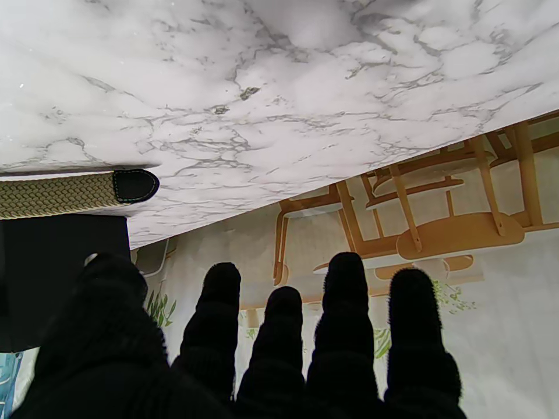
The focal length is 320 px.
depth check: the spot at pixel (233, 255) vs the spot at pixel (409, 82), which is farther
spot at pixel (233, 255)

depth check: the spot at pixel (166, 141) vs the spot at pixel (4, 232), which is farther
spot at pixel (4, 232)

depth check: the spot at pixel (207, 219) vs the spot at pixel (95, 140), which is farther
spot at pixel (207, 219)

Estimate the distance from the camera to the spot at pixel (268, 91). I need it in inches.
7.7

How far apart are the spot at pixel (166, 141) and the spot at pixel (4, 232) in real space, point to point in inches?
9.0

